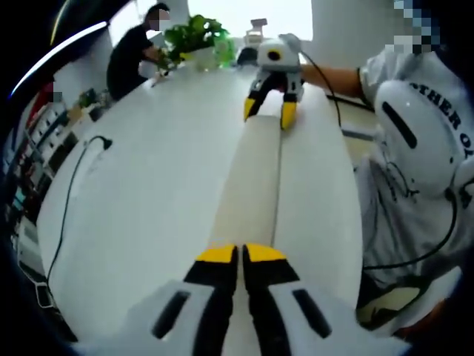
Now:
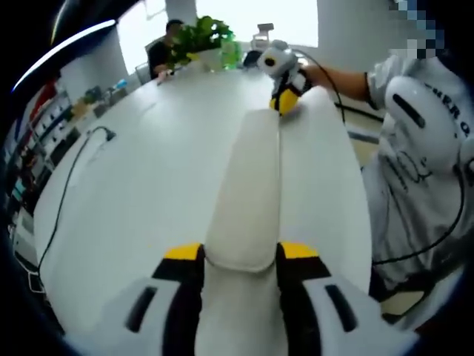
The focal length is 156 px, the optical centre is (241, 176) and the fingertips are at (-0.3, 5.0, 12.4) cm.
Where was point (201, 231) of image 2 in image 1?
[203, 239]
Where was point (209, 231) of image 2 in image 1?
[210, 238]
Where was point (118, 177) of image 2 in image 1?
[119, 187]
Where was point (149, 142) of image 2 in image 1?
[147, 150]
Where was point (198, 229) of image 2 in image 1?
[199, 238]
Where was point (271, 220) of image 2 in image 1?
[268, 227]
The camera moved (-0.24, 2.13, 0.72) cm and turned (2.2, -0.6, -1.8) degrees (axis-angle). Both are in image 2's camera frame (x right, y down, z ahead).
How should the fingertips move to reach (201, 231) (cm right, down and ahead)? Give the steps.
Same point in image 1: (203, 239)
Lens distortion: too large to triangulate
Estimated depth ≈ 14.7 cm
Right of the camera ≈ -4.1 cm
Down from the camera ≈ 5.6 cm
Offset = (right, down, depth) - fingertips = (-4.1, 5.6, 14.7) - (-0.3, 5.0, 12.4) = (-3.8, 0.6, 2.3) cm
Between the fingers? no
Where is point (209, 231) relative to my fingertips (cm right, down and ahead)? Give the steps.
Same point in image 1: (210, 238)
Lens distortion: too large to triangulate
Estimated depth ≈ 13.1 cm
Right of the camera ≈ -2.9 cm
Down from the camera ≈ 4.9 cm
Offset = (right, down, depth) - fingertips = (-2.9, 4.9, 13.1) - (-0.3, 5.0, 12.4) = (-2.6, -0.1, 0.7) cm
Between the fingers? maybe
